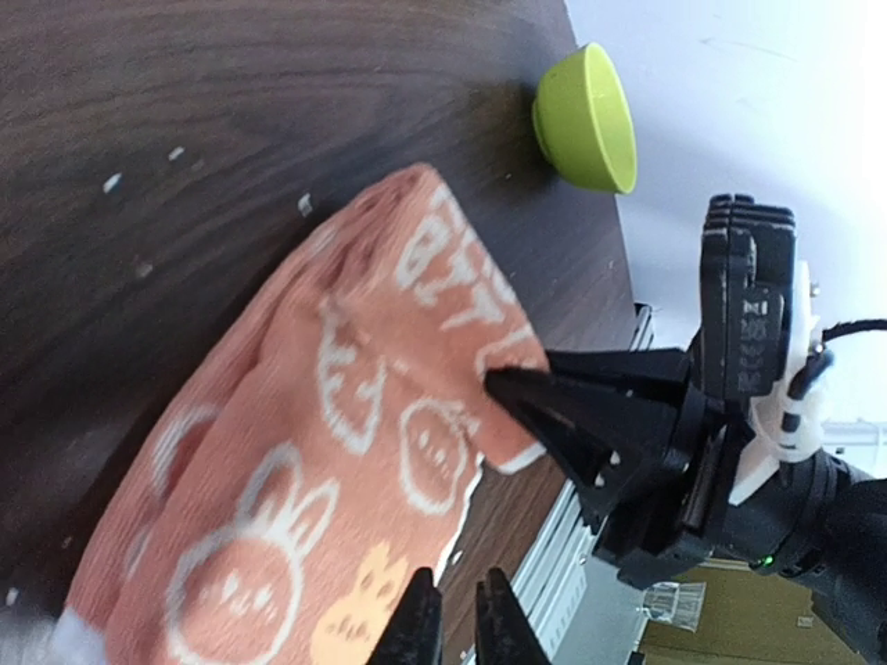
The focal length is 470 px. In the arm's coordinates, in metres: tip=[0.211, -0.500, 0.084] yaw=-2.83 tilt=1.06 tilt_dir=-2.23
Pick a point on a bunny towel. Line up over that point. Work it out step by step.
Bunny towel: at (306, 474)
Where the gripper would land: (302, 534)
Offset right in the picture ≈ 0.002 m
Offset up in the picture ≈ 0.018 m
Picture right, in the arm's axes = (cos(yaw), sin(yaw)) = (cos(-2.83), sin(-2.83)) = (-0.952, -0.307)
Picture up, in the arm's axes = (-sin(yaw), cos(yaw)) = (0.307, -0.952)
Move = offset right × picture right + offset up × picture up = 0.002 × (-0.952, -0.307) + 0.018 × (0.307, -0.952) = (0.004, -0.018) m
Target = tip + move = (0.211, -0.500) + (0.004, -0.018) = (0.215, -0.518) m
Length of the move = √(0.004² + (-0.018)²) = 0.018 m
Already lined up (within 0.02 m)? 0.018 < 0.02, so yes
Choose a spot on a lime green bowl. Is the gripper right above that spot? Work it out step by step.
Lime green bowl: at (584, 128)
Where the gripper would land: (302, 534)
Offset right in the picture ≈ 0.164 m
Offset up in the picture ≈ 0.200 m
Picture right, in the arm's axes = (cos(yaw), sin(yaw)) = (cos(-2.83), sin(-2.83)) = (-0.952, -0.307)
Picture up, in the arm's axes = (-sin(yaw), cos(yaw)) = (0.307, -0.952)
Move = offset right × picture right + offset up × picture up = 0.164 × (-0.952, -0.307) + 0.200 × (0.307, -0.952) = (-0.095, -0.241) m
Target = tip + move = (0.211, -0.500) + (-0.095, -0.241) = (0.116, -0.741) m
Length of the move = √((-0.095)² + (-0.241)²) = 0.259 m
Lined up (within 0.02 m)? 0.259 ≥ 0.02, so no
